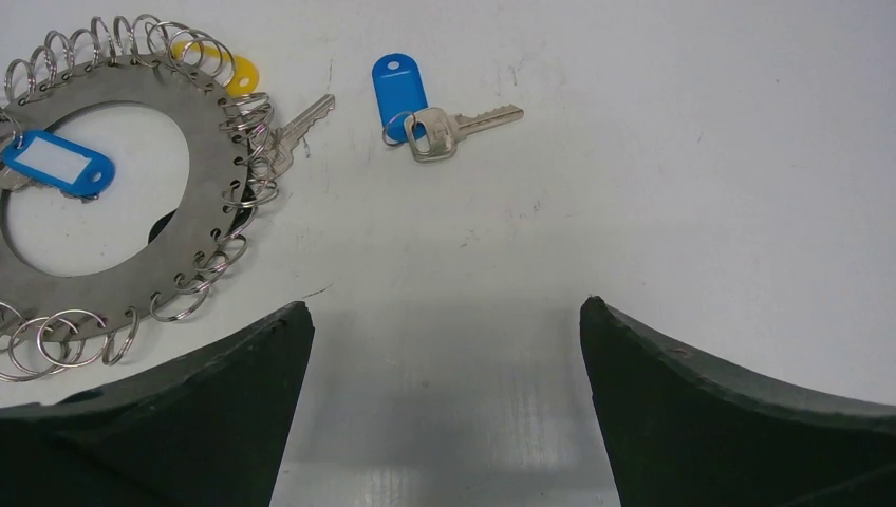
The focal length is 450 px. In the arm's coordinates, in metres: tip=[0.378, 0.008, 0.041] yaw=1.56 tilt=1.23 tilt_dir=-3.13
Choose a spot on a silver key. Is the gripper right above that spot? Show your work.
Silver key: at (449, 129)
Going straight down, the gripper lands at: (446, 324)
Error right in the picture ≈ 0.002 m
Error up in the picture ≈ 0.086 m
Picture right, in the arm's axes = (cos(yaw), sin(yaw)) = (cos(1.56), sin(1.56)) = (0.011, 1.000)
Picture up, in the arm's axes = (-sin(yaw), cos(yaw)) = (-1.000, 0.011)
Move = error right × picture right + error up × picture up = 0.002 × (0.011, 1.000) + 0.086 × (-1.000, 0.011) = (-0.086, 0.003) m
New position = tip + move = (0.378, 0.008) + (-0.086, 0.003) = (0.292, 0.011) m
Distance to move = √((-0.086)² + 0.003²) = 0.086 m
Lined up (within 0.02 m)? 0.086 ≥ 0.02, so no
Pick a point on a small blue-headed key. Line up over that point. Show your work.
Small blue-headed key: at (54, 161)
Going straight down, the gripper lands at: (446, 324)
Error right in the picture ≈ -0.174 m
Error up in the picture ≈ 0.074 m
Picture right, in the arm's axes = (cos(yaw), sin(yaw)) = (cos(1.56), sin(1.56)) = (0.011, 1.000)
Picture up, in the arm's axes = (-sin(yaw), cos(yaw)) = (-1.000, 0.011)
Move = error right × picture right + error up × picture up = -0.174 × (0.011, 1.000) + 0.074 × (-1.000, 0.011) = (-0.076, -0.173) m
New position = tip + move = (0.378, 0.008) + (-0.076, -0.173) = (0.302, -0.165) m
Distance to move = √((-0.076)² + (-0.173)²) = 0.189 m
Lined up before moving (within 0.02 m)? 0.189 ≥ 0.02, so no
